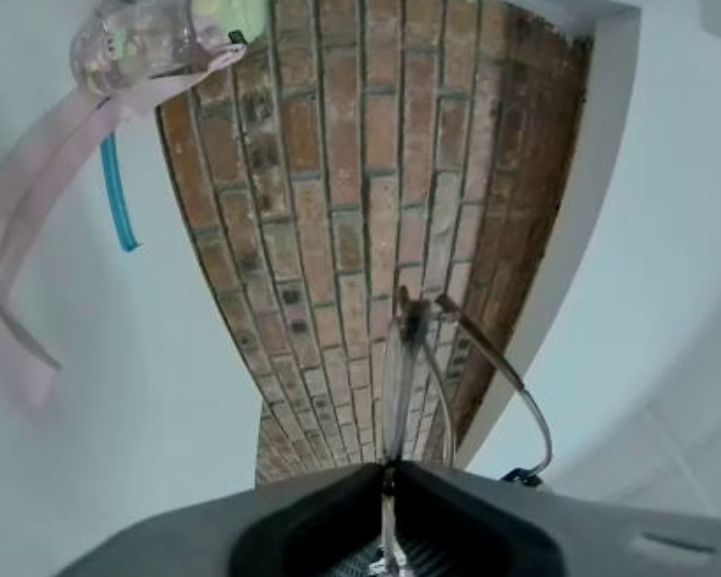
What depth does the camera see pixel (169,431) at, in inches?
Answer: 11.6 in
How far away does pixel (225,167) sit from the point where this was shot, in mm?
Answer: 391 mm
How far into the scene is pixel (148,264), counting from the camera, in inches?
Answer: 12.5 in
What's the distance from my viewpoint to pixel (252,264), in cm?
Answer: 48.0 cm
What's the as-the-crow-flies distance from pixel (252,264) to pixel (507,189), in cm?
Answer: 50.2 cm
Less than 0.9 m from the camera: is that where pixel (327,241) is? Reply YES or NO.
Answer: YES
